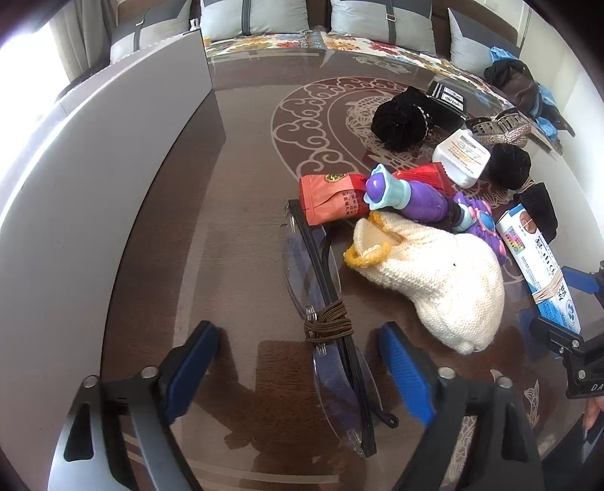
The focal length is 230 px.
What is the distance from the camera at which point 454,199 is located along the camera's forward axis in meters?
0.134

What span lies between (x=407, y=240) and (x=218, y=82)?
344 mm

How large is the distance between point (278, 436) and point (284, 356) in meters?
0.045

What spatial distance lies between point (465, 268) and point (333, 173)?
0.383ft

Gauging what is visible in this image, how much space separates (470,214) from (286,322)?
0.135 metres

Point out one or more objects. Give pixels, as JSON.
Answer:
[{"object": "sofa", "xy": [339, 41]}, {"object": "flowered throw", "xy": [377, 47]}]

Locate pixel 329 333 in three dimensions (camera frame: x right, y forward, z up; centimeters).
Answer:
(1.5, 9.9, -3.2)

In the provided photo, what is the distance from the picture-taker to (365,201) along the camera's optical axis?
4.85 inches

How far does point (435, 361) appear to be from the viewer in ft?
0.357

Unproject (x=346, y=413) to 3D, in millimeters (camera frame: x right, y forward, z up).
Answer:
(26, 101, -79)

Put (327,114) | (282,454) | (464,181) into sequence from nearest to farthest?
1. (282,454)
2. (464,181)
3. (327,114)

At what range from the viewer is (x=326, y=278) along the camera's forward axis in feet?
0.350

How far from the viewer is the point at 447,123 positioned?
19.5cm

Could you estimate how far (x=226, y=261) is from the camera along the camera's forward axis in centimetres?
13.7

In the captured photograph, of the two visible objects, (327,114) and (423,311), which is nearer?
(423,311)

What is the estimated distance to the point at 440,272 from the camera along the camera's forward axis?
0.305 ft

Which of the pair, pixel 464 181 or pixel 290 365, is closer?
pixel 290 365

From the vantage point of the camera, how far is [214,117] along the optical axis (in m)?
0.209
